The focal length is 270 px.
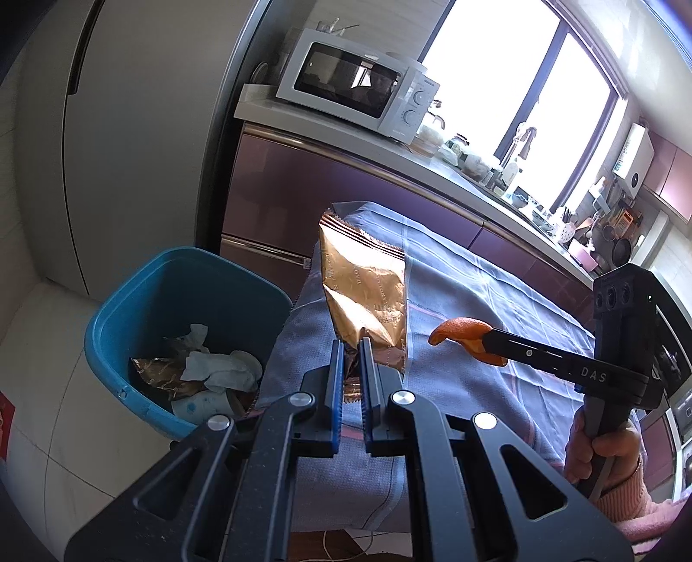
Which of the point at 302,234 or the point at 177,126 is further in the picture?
the point at 302,234

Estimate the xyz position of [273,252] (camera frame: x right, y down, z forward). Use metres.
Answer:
(-0.216, -0.078, 0.741)

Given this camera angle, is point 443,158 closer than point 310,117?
No

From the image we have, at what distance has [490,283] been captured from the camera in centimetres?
44.3

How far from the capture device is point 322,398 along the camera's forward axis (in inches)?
3.28

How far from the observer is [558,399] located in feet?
0.895

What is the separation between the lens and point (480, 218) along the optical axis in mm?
724

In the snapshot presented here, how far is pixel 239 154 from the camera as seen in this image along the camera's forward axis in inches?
21.77

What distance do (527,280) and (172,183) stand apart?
122.6 cm

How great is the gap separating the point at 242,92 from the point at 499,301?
26.46 inches

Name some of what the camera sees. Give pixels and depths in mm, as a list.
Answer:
- blue bin (129,311): 216 mm

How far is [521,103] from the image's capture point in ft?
3.318

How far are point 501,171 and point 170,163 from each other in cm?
136.1

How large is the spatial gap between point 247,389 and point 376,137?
0.717 metres

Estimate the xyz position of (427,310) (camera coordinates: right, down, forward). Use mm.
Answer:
(90, 35, 296)

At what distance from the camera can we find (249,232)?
0.696 metres

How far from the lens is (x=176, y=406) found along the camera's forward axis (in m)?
0.243

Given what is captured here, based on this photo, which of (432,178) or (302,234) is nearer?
(432,178)
